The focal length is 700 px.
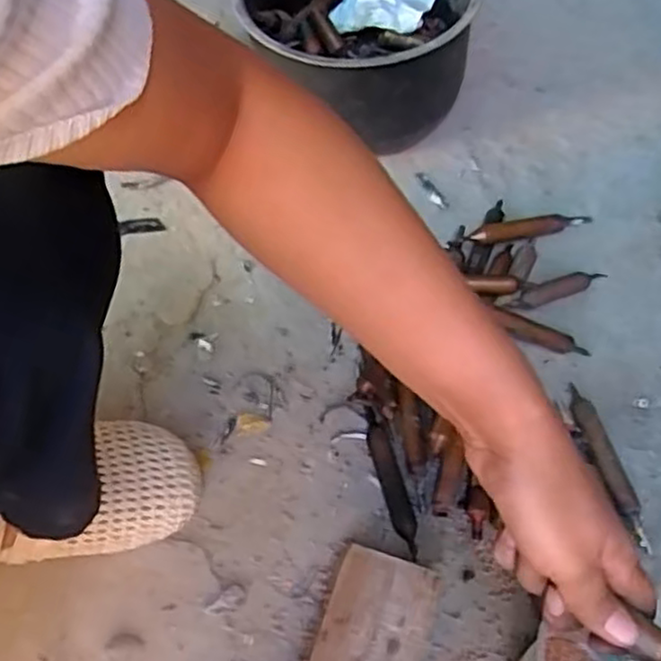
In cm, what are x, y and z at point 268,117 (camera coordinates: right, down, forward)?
(-2.7, -9.2, 30.3)

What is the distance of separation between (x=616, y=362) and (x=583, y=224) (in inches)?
5.64

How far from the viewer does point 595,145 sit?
72.3 centimetres

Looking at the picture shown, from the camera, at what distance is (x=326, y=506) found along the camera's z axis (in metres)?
0.573

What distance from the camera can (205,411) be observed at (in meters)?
0.611

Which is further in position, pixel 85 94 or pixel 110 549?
pixel 110 549

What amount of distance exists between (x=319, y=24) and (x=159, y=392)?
1.298 ft

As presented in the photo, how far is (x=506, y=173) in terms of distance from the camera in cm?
71.8

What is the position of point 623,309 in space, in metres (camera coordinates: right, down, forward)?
(0.270, -0.019, 0.647)

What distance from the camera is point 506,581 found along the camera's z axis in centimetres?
54.2

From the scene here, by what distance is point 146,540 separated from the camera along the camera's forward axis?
539 mm

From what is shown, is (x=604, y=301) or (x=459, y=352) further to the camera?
(x=604, y=301)

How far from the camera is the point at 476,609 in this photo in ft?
1.749

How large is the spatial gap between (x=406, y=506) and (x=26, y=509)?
0.998 feet

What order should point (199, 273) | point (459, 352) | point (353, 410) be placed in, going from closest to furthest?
point (459, 352)
point (353, 410)
point (199, 273)

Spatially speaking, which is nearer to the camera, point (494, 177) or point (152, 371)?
point (152, 371)

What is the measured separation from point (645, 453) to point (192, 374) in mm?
394

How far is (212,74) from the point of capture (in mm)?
291

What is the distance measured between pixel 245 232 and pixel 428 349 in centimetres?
10.5

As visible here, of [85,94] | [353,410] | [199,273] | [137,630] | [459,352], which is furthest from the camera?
[199,273]

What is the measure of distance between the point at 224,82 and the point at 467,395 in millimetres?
174

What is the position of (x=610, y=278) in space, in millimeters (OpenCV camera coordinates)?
(263, -49, 660)

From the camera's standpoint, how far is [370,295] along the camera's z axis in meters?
0.330
